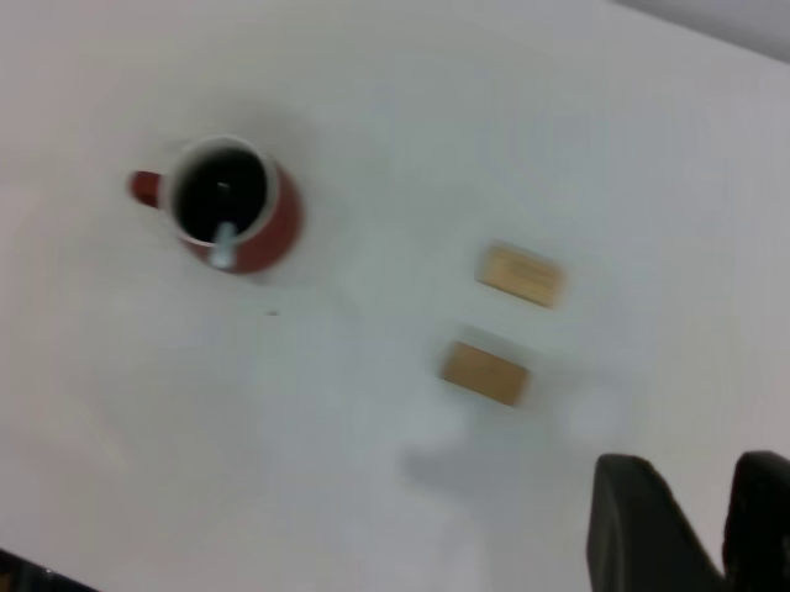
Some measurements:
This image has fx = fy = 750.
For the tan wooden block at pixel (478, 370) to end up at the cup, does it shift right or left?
Left.
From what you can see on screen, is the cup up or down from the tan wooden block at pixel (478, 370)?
Up.
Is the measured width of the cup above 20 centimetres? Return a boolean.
False
